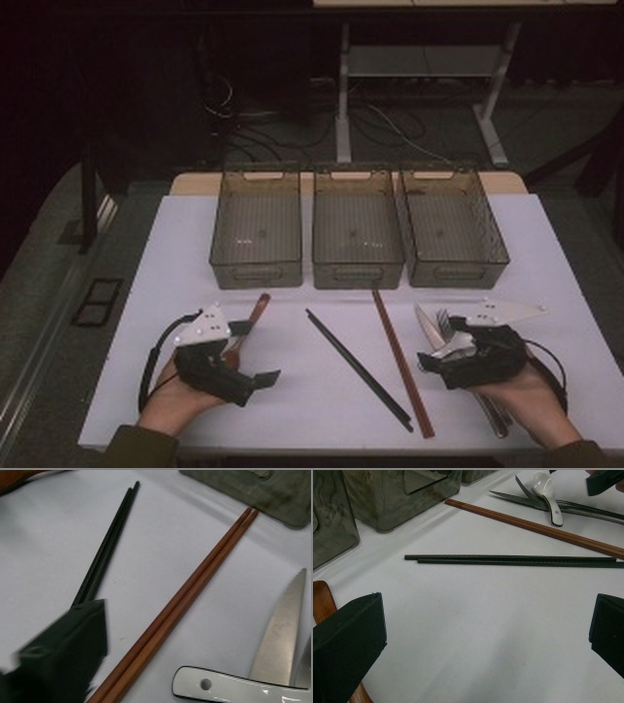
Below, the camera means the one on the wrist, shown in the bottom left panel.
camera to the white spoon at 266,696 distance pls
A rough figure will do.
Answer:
Approx. 4 inches.
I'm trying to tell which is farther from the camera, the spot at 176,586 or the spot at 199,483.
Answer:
The spot at 199,483.
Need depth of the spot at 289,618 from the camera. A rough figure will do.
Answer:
Approx. 6 inches.
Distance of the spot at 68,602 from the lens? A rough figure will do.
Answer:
Approx. 8 inches.
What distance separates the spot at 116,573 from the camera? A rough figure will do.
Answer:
Approx. 8 inches.
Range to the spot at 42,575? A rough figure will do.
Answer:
Approx. 8 inches.
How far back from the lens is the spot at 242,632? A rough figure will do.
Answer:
Approx. 6 inches.
